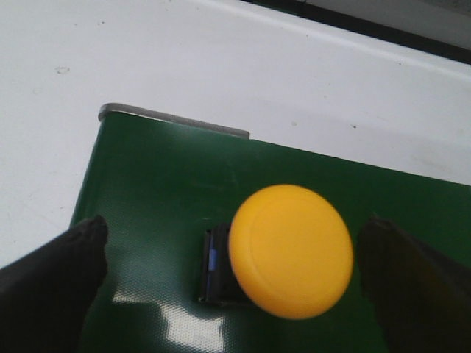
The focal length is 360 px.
the yellow button seen at <291, 251> width across (inches):
1.4
the yellow button seen at <291, 251> range from camera (inches):
4.0
